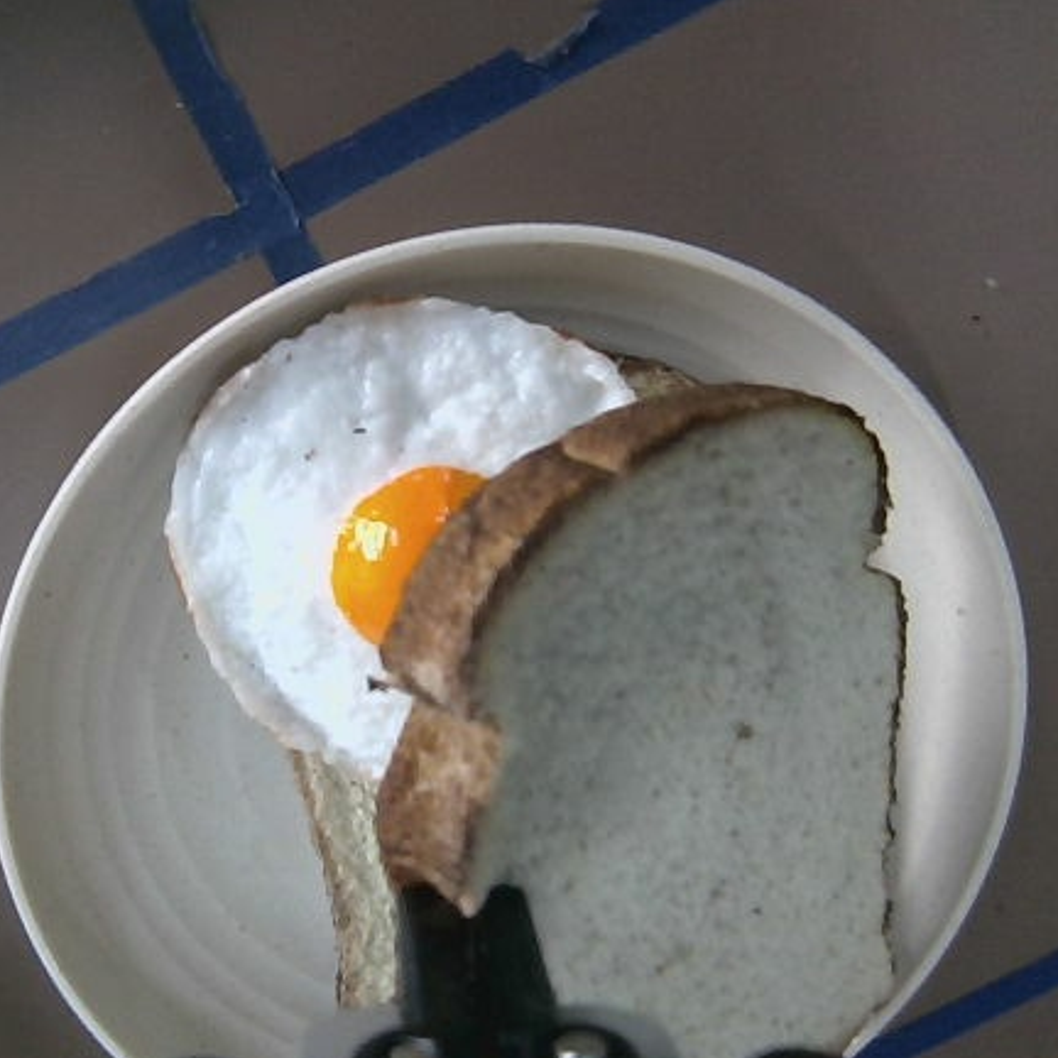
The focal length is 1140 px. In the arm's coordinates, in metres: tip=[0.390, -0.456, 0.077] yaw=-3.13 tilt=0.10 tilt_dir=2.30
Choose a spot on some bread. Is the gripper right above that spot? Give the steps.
Bread: at (691, 696)
Where the gripper would land: (406, 744)
Error right in the image ≈ 0.032 m
Error up in the image ≈ 0.036 m
Image right, in the arm's axes = (cos(yaw), sin(yaw)) = (cos(-3.13), sin(-3.13)) = (-1.000, -0.012)
Image up, in the arm's axes = (-sin(yaw), cos(yaw)) = (0.012, -1.000)
Move = error right * image right + error up * image up = 0.032 * (-1.000, -0.012) + 0.036 * (0.012, -1.000) = (-0.032, -0.036) m
Goal = tip + move = (0.390, -0.456) + (-0.032, -0.036) = (0.358, -0.492) m
Distance to move = sqrt((-0.032)^2 + (-0.036)^2) = 0.048 m
Lined up (within 0.02 m)? 0.048 >= 0.02, so no
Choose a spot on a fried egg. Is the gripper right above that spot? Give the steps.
Fried egg: at (351, 500)
Where the gripper would land: (406, 744)
Error right in the image ≈ -0.012 m
Error up in the image ≈ 0.057 m
Image right, in the arm's axes = (cos(yaw), sin(yaw)) = (cos(-3.13), sin(-3.13)) = (-1.000, -0.012)
Image up, in the arm's axes = (-sin(yaw), cos(yaw)) = (0.012, -1.000)
Move = error right * image right + error up * image up = -0.012 * (-1.000, -0.012) + 0.057 * (0.012, -1.000) = (0.013, -0.057) m
Goal = tip + move = (0.390, -0.456) + (0.013, -0.057) = (0.403, -0.513) m
Distance to move = sqrt(0.013^2 + (-0.057)^2) = 0.058 m
Lined up (within 0.02 m)? 0.058 >= 0.02, so no
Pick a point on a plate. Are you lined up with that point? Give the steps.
Plate: at (116, 794)
Where the gripper would land: (406, 744)
Error right in the image ≈ -0.060 m
Error up in the image ≈ -0.005 m
Image right, in the arm's axes = (cos(yaw), sin(yaw)) = (cos(-3.13), sin(-3.13)) = (-1.000, -0.012)
Image up, in the arm's axes = (-sin(yaw), cos(yaw)) = (0.012, -1.000)
Move = error right * image right + error up * image up = -0.060 * (-1.000, -0.012) + (-0.005) * (0.012, -1.000) = (0.060, 0.006) m
Goal = tip + move = (0.390, -0.456) + (0.060, 0.006) = (0.450, -0.450) m
Distance to move = sqrt(0.060^2 + 0.006^2) = 0.060 m
Lined up (within 0.02 m)? 0.060 >= 0.02, so no
